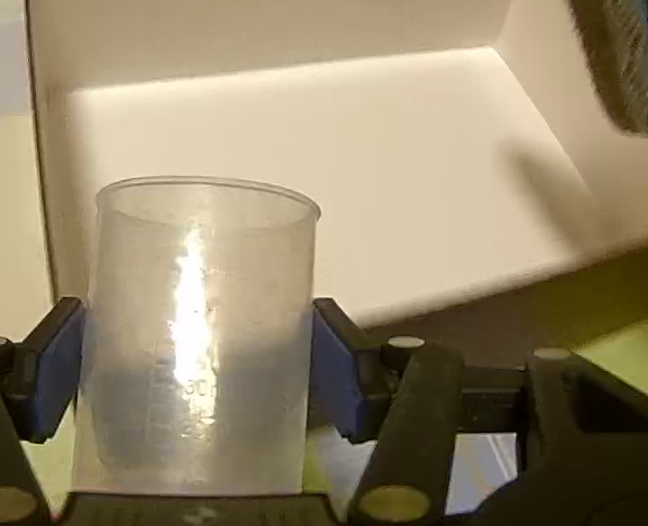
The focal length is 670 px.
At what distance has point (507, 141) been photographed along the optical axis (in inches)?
17.76

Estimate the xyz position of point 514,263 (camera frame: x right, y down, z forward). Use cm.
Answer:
(11.6, 0.3, 39.8)

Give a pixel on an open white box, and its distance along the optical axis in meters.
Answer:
[398, 117], 0.442 meters

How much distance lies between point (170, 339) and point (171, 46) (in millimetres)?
316

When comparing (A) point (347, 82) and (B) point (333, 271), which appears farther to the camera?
(A) point (347, 82)

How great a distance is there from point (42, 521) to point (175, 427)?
6.1cm

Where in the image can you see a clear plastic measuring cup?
(203, 296)

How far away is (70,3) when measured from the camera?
340 mm

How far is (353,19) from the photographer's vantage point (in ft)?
1.403

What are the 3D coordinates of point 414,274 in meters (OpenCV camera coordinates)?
(0.051, 0.007, 0.380)

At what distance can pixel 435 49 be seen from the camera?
482 mm

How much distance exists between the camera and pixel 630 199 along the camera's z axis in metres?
0.404

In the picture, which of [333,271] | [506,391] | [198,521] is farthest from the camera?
[333,271]

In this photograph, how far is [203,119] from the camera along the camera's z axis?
0.408 m

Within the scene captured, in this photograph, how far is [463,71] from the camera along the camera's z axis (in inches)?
18.93

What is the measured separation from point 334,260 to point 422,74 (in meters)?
0.177

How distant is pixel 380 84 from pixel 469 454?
10.14 inches

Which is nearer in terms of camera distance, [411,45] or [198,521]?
[198,521]

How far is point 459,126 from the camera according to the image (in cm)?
45.0
